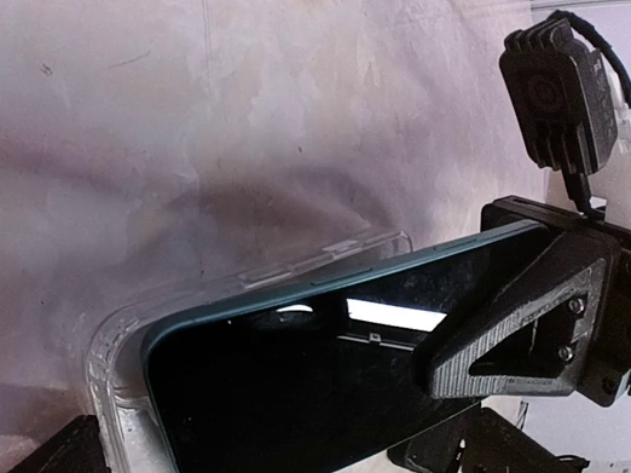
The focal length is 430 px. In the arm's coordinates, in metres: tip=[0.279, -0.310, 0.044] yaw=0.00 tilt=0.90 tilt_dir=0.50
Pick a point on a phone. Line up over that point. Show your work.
Phone: pixel (283, 385)
Spot straight below the gripper: (241, 421)
Error right in the image ≈ 0.010 m
Error up in the image ≈ 0.009 m
Image right, in the arm's axes = (cos(yaw), sin(yaw)) = (cos(0.00), sin(0.00)) = (1.000, 0.000)
Image up, in the arm's axes = (-sin(yaw), cos(yaw)) = (0.000, 1.000)
Move = error right × image right + error up × image up = 0.010 × (1.000, 0.000) + 0.009 × (0.000, 1.000) = (0.010, 0.009) m
Target = tip + move = (0.279, -0.310) + (0.010, 0.009) = (0.289, -0.301) m
Length of the move = √(0.010² + 0.009²) = 0.013 m
Lined up already (within 0.02 m)? 0.013 < 0.02, so yes
